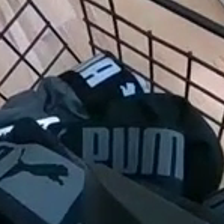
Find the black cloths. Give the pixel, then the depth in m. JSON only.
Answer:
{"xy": [125, 154], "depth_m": 0.268}

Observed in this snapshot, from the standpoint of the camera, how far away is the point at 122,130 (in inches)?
10.69

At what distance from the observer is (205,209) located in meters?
0.218

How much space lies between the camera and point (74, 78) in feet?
1.089

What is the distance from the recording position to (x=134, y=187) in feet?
0.317

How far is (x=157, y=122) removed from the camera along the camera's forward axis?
0.927 ft

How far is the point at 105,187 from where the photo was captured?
0.094m

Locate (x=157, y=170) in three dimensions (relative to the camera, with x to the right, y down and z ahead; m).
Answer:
(0.021, 0.029, 0.259)

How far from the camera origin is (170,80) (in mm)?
364

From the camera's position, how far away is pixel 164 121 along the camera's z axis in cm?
28.4

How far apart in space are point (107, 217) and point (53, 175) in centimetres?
14.0

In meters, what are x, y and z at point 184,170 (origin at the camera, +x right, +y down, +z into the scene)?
(0.035, 0.030, 0.271)
